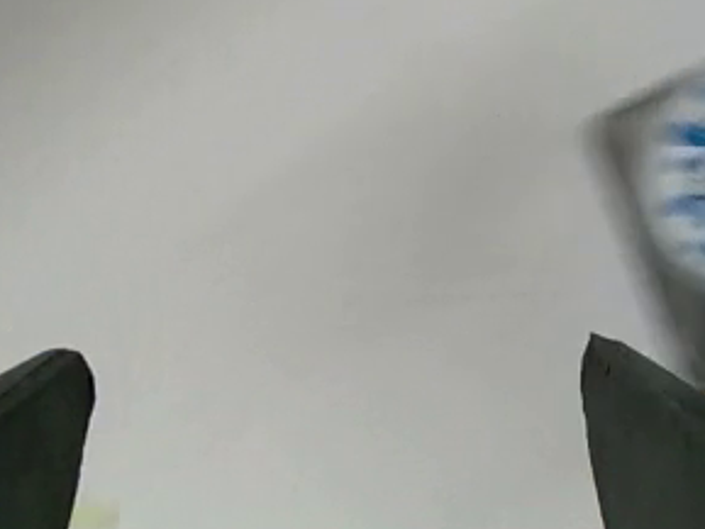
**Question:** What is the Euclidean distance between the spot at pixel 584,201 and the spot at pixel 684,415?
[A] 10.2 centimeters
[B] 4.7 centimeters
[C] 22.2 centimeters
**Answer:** [C]

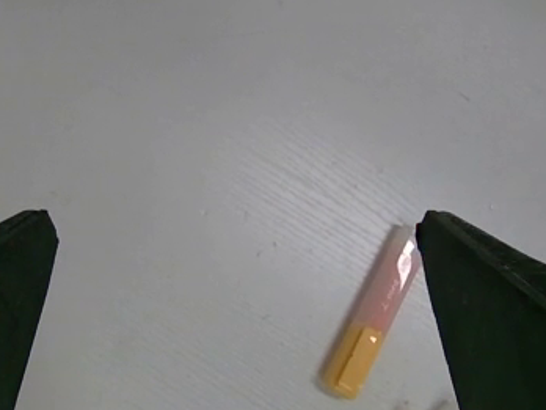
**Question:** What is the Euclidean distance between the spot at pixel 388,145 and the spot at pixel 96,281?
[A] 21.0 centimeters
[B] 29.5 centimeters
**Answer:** [A]

